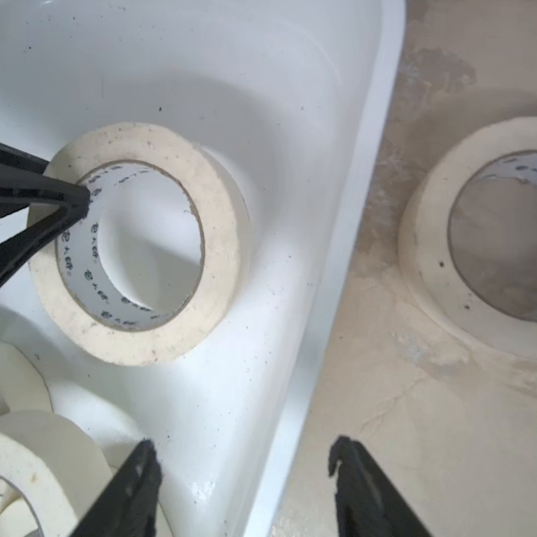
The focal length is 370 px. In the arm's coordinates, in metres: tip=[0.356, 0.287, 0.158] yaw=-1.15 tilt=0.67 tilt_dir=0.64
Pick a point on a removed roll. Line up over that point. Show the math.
Removed roll: at (31, 448)
Spot straight below the gripper: (271, 416)
Error right in the picture ≈ -0.119 m
Error up in the picture ≈ -0.022 m
Picture right, in the arm's axes = (cos(yaw), sin(yaw)) = (cos(-1.15), sin(-1.15)) = (0.408, -0.913)
Picture up, in the arm's axes = (-sin(yaw), cos(yaw)) = (0.913, 0.408)
Move = error right × picture right + error up × picture up = -0.119 × (0.408, -0.913) + (-0.022) × (0.913, 0.408) = (-0.069, 0.100) m
Goal = tip + move = (0.356, 0.287) + (-0.069, 0.100) = (0.287, 0.387) m
Length of the move = √((-0.069)² + 0.100²) = 0.121 m
Lined up before moving (within 0.02 m)? 0.121 ≥ 0.02, so no
